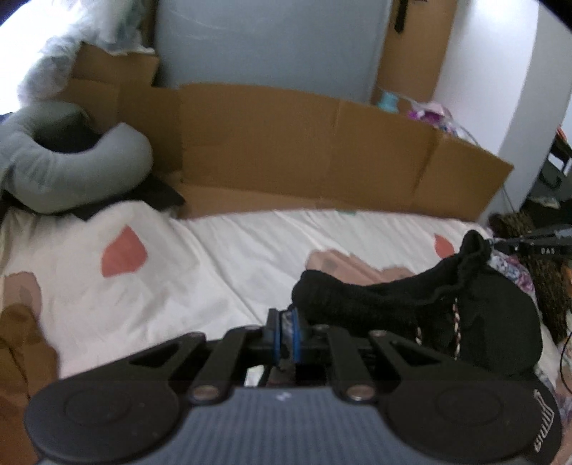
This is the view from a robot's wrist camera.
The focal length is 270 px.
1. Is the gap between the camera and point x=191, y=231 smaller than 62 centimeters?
yes
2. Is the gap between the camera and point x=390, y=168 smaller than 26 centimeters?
no
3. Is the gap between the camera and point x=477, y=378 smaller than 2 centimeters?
no
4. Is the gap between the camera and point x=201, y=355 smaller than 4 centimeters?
no
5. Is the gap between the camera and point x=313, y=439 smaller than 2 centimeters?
no
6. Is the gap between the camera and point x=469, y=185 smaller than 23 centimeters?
no
